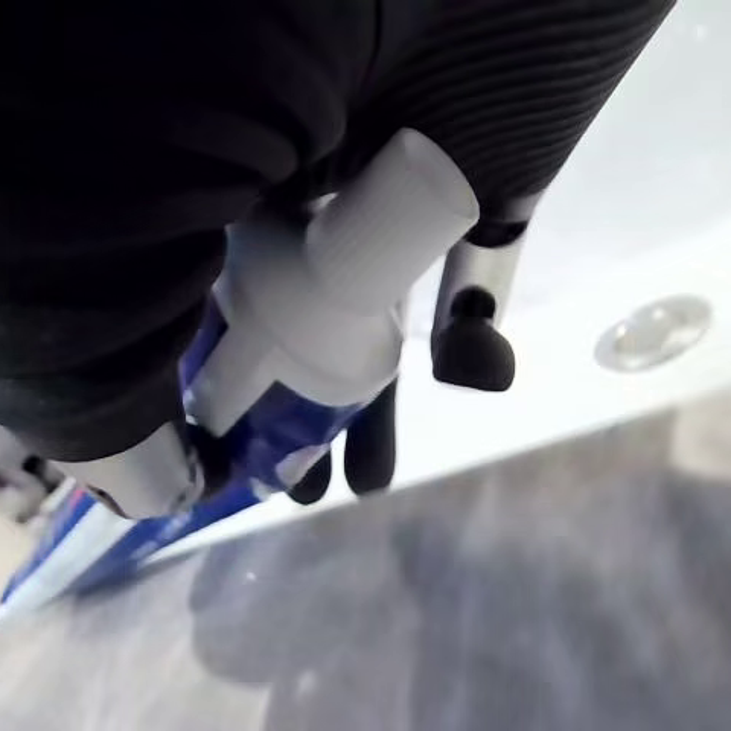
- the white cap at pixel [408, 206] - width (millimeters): 19
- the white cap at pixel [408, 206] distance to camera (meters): 0.072
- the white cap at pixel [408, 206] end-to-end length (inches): 1.2
